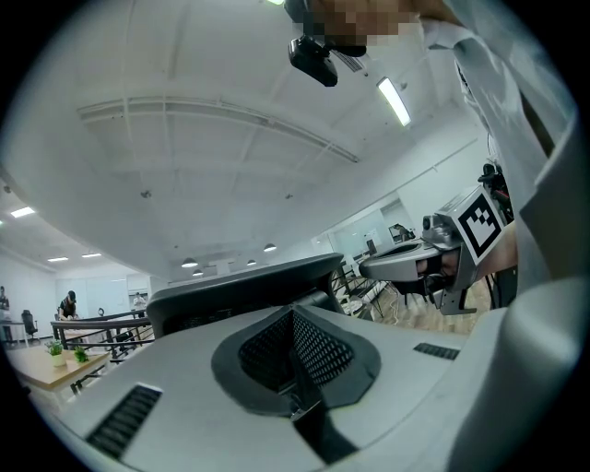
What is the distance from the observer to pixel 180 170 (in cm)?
210.5

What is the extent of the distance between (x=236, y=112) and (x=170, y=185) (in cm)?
213.5

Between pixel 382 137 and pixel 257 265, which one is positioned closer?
pixel 382 137

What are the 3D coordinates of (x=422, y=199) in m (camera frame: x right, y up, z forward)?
(2.687, 0.757, 2.268)

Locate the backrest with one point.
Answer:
(249,285)

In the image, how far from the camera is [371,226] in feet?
15.440

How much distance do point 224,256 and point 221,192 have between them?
12.430 ft

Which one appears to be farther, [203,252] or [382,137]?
[203,252]

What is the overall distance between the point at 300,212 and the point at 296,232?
82.2cm

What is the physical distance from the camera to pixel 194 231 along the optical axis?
4167 millimetres

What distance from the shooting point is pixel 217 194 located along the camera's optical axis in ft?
10.370

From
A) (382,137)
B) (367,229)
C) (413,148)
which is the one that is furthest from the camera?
(367,229)

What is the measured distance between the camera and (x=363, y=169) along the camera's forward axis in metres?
3.134

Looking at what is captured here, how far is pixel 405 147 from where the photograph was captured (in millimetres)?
2254

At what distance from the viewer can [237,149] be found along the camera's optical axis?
225.0cm

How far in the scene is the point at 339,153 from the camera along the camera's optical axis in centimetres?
288.8

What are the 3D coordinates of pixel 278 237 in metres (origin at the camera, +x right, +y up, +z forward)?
(-0.718, -0.087, 6.103)

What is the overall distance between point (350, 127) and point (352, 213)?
6.945 feet
